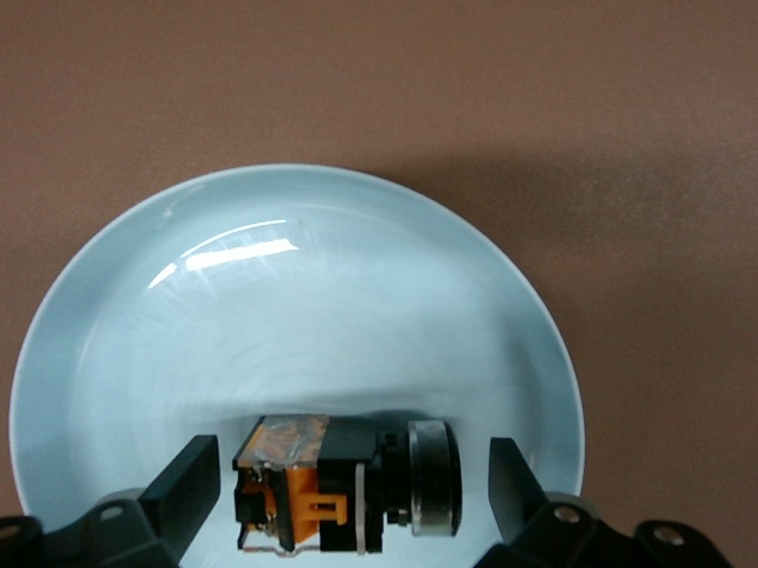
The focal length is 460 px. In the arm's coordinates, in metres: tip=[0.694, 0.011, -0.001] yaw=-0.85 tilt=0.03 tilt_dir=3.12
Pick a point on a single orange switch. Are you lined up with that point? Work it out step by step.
Single orange switch: pixel (344, 483)
Spot straight below the gripper: (353, 462)
Gap right in the picture ≈ 0.001 m
Gap up in the picture ≈ 0.010 m (as if seen from straight overhead; perspective puts the point's pixel below the landing spot)
Picture right, in the arm's axes = (cos(yaw), sin(yaw)) = (cos(-0.85), sin(-0.85)) = (0.660, -0.751)
Picture up, in the arm's axes = (-sin(yaw), cos(yaw)) = (0.751, 0.660)
Move = gap right × picture right + gap up × picture up = 0.001 × (0.660, -0.751) + 0.010 × (0.751, 0.660) = (0.008, 0.006) m
New position = tip + move = (0.694, 0.011) + (0.008, 0.006) = (0.702, 0.017) m
Distance to move = √(0.008² + 0.006²) = 0.010 m
Lined up (within 0.02 m)? 0.010 < 0.02, so yes
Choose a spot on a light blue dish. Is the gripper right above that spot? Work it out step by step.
Light blue dish: pixel (297, 308)
Spot straight below the gripper: (353, 462)
Gap right in the picture ≈ -0.016 m
Gap up in the picture ≈ 0.057 m
Picture right, in the arm's axes = (cos(yaw), sin(yaw)) = (cos(-0.85), sin(-0.85)) = (0.660, -0.751)
Picture up, in the arm's axes = (-sin(yaw), cos(yaw)) = (0.751, 0.660)
Move = gap right × picture right + gap up × picture up = -0.016 × (0.660, -0.751) + 0.057 × (0.751, 0.660) = (0.032, 0.050) m
New position = tip + move = (0.694, 0.011) + (0.032, 0.050) = (0.726, 0.061) m
Distance to move = √(0.032² + 0.050²) = 0.059 m
Lined up (within 0.02 m)? 0.059 ≥ 0.02, so no
